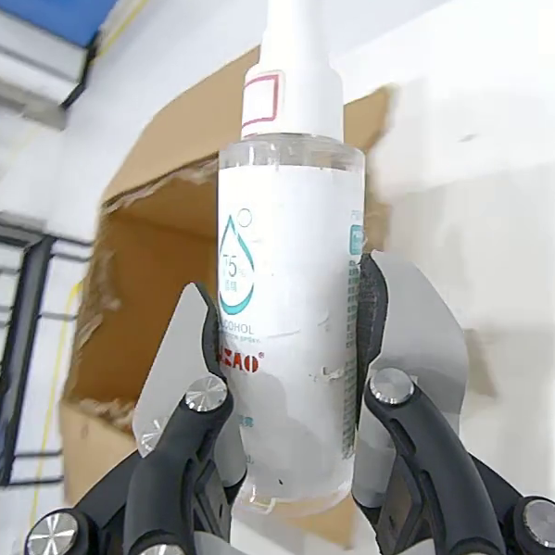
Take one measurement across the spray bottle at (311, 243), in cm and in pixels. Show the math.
Real size ≈ 3.6 cm
Edge pixels: (219, 243), (363, 243)
Size in the image = 363 - 219 = 144 px
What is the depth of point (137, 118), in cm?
298.8
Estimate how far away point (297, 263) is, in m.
0.104
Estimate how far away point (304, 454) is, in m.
0.110
